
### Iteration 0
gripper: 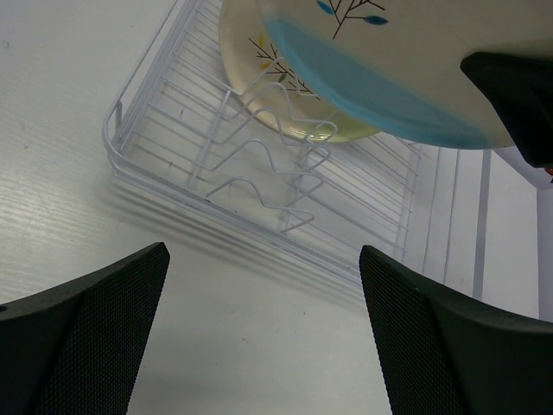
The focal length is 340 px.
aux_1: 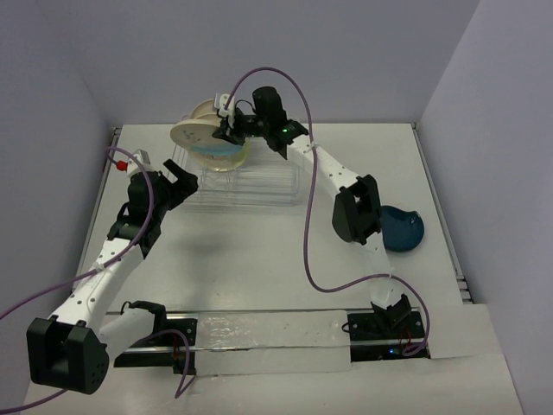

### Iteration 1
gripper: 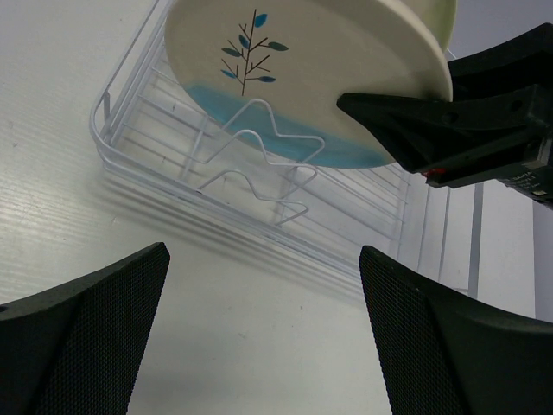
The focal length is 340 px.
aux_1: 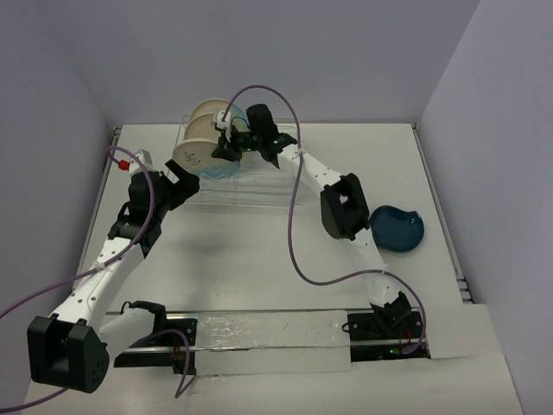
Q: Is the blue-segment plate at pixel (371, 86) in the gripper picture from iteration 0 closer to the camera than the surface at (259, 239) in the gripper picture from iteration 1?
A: Yes.
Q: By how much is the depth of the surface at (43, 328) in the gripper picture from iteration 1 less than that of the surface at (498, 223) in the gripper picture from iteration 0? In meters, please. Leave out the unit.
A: 0.575
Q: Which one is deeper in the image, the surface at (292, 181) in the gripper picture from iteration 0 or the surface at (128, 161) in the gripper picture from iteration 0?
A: surface at (292, 181) in the gripper picture from iteration 0
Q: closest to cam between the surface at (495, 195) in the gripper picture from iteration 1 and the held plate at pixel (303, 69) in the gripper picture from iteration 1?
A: held plate at pixel (303, 69) in the gripper picture from iteration 1
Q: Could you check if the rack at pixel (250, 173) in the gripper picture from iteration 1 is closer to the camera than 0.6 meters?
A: Yes.
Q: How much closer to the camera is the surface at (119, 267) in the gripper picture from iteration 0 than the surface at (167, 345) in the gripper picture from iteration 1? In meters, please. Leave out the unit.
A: 0.184
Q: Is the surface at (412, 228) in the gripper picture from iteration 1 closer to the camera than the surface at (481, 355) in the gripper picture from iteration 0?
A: No.
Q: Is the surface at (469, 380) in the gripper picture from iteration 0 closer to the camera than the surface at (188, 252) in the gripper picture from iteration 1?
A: Yes.
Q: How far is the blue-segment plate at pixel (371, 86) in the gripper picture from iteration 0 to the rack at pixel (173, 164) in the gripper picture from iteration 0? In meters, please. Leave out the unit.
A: 0.190
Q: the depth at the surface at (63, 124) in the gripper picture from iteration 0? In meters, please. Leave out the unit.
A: 0.275
